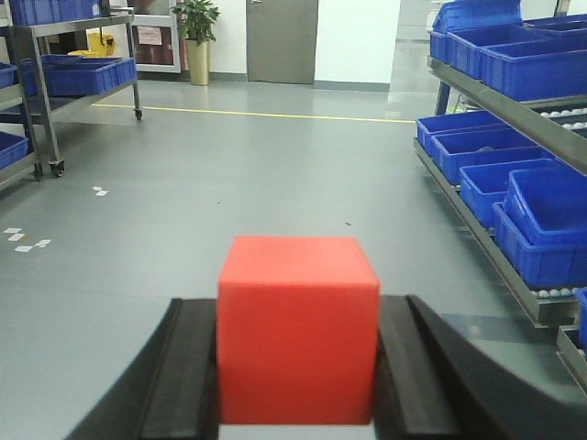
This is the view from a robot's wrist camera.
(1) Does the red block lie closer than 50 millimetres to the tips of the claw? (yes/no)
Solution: yes
